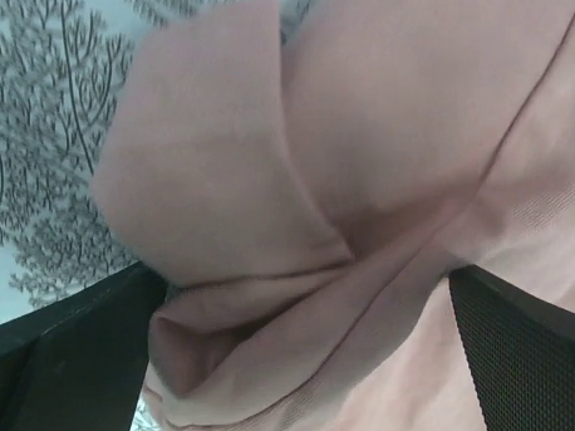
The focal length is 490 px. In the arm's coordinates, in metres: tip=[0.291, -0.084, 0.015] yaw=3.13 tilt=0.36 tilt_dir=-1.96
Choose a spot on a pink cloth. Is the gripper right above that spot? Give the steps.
Pink cloth: pixel (495, 97)
Where the gripper would land: (303, 271)
Error right in the image ≈ 0.050 m
Error up in the image ≈ 0.052 m
Image right, in the arm's axes = (cos(yaw), sin(yaw)) = (cos(3.13), sin(3.13)) = (-1.000, 0.012)
Image up, in the arm's axes = (-sin(yaw), cos(yaw)) = (-0.012, -1.000)
Move = error right * image right + error up * image up = 0.050 * (-1.000, 0.012) + 0.052 * (-0.012, -1.000) = (-0.051, -0.051) m
New position = tip + move = (0.291, -0.084) + (-0.051, -0.051) = (0.240, -0.135) m
Length of the move = sqrt((-0.051)^2 + (-0.051)^2) = 0.072 m
Lined up (within 0.02 m)? 0.072 >= 0.02, so no
